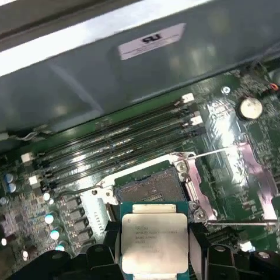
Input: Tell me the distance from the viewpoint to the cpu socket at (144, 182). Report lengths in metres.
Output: approx. 0.210 m
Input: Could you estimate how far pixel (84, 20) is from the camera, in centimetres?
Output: approx. 6.7 cm
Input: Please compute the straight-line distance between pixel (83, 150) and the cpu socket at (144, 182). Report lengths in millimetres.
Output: approx. 64 mm
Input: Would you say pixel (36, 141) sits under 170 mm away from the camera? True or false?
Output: false
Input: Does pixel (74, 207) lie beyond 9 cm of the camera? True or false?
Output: true
